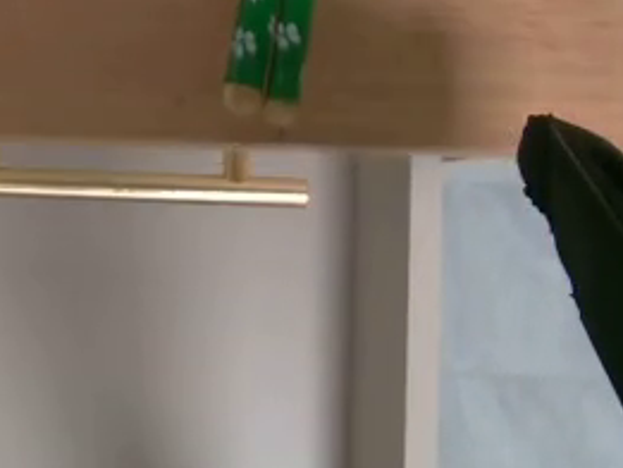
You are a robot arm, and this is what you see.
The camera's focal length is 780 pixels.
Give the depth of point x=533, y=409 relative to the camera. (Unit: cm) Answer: around 99.9 cm
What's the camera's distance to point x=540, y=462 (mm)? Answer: around 1016 mm
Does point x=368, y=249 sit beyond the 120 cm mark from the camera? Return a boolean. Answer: false
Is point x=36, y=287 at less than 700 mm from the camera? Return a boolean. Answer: true
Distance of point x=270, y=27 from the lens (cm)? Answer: around 14.7 cm
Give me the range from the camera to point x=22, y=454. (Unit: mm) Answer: around 541 mm
